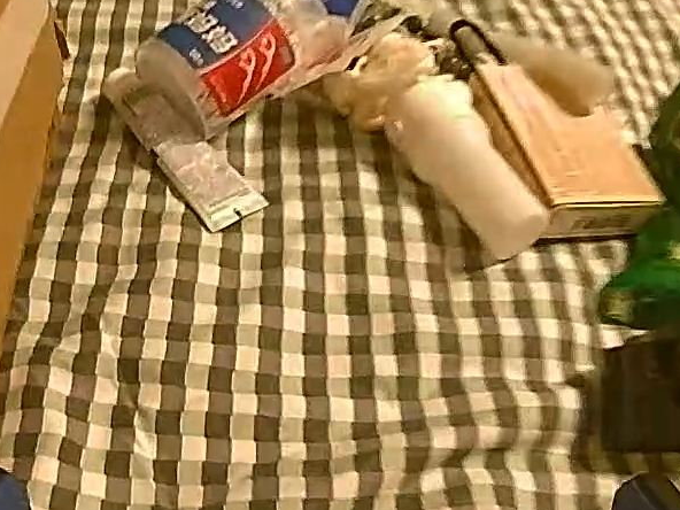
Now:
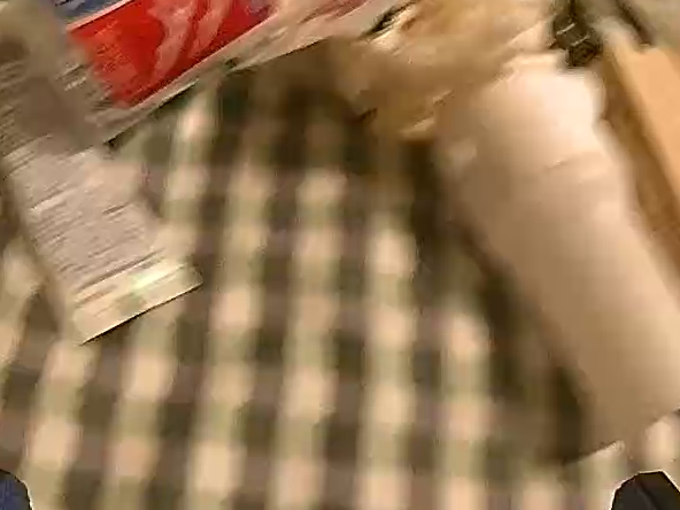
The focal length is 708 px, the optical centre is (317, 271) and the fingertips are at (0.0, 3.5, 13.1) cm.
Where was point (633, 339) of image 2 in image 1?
[494, 200]
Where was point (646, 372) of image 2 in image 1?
[503, 215]
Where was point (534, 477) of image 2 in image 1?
[456, 278]
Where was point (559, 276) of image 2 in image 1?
[457, 182]
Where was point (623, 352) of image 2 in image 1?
[496, 215]
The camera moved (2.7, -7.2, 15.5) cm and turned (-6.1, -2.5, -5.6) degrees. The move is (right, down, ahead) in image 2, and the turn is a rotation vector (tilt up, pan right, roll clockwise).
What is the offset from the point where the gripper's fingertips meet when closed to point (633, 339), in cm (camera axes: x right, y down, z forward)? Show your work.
In image 1: (494, 200)
Lens distortion: noticeable, but triangulation still works here
With the camera's turn undone = (494, 200) rotated by (6.1, 2.5, 5.6) degrees = (540, 141)
Disparity in y = 141 - 339 = -198 px
Pixels from centre = 141 - 271 = -130 px
Depth = (focal length * move down - pixels from centre * move ahead) / disparity = (708 * (-7.2) - (-130) * 15.5) / (-198) = (-5097.6 - (-2015)) / (-198) = -3082.6 / (-198) = 15.6 cm
Right of the camera ~ 7.5 cm
Down from the camera ~ 1.6 cm
From the fingertips = (right, down, depth) - fingertips = (7.5, 1.6, 15.6) - (0.0, 3.5, 13.1) = (7.5, -1.9, 2.5) cm
Would the fingertips close on that exact spot? no
